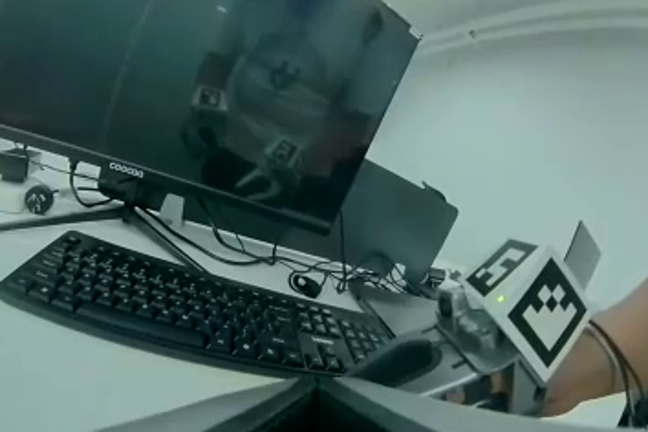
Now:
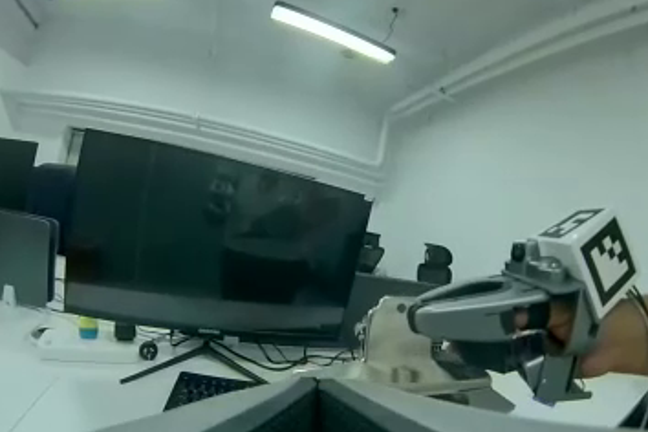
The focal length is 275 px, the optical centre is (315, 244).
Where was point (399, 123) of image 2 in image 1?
[418, 58]
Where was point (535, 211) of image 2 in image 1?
[541, 184]
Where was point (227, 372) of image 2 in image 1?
[149, 248]
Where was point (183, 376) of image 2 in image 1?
[71, 236]
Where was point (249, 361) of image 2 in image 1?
[191, 244]
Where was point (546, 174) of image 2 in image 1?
[564, 145]
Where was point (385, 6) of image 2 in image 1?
out of view
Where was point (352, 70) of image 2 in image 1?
out of view
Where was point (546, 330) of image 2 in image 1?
moved
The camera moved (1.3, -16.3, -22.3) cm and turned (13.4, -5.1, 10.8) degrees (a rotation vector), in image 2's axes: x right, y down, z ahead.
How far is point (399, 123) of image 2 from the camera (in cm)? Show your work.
Same point in image 1: (418, 58)
Lens distortion: too large to triangulate
Depth ≈ 371.9 cm
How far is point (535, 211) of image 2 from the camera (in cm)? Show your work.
Same point in image 1: (541, 184)
Lens distortion: too large to triangulate
Depth ≈ 191.2 cm
